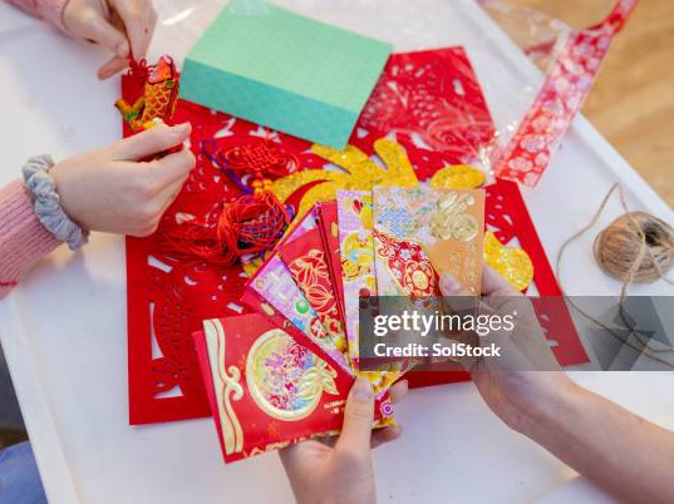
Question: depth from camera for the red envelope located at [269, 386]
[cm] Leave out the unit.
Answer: 59.7

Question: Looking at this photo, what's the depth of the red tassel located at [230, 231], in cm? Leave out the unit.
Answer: 67.7

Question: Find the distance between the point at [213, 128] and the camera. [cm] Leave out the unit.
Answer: 76.4

